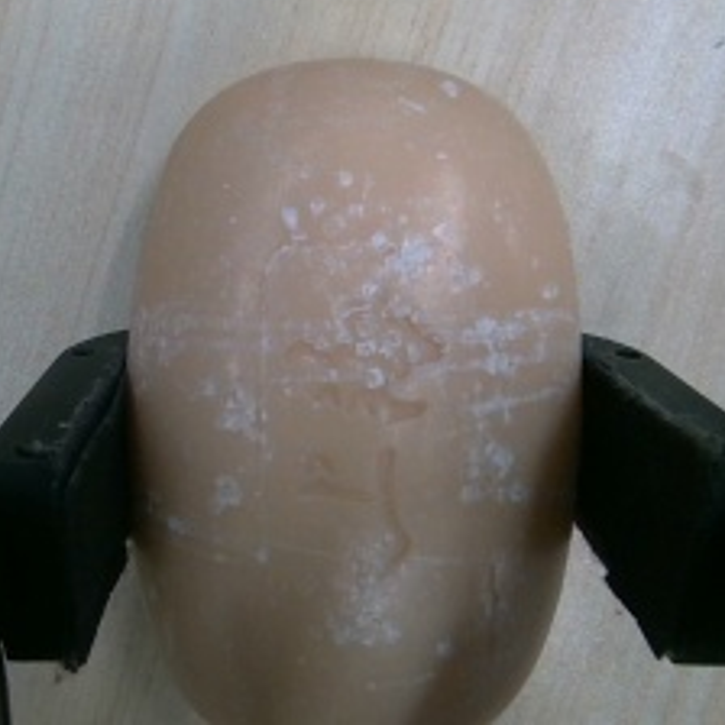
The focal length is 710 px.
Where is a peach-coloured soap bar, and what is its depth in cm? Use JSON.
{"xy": [354, 370], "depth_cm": 7.1}
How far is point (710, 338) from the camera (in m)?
0.107
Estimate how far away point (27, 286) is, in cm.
10.7
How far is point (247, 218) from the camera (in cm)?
7.4
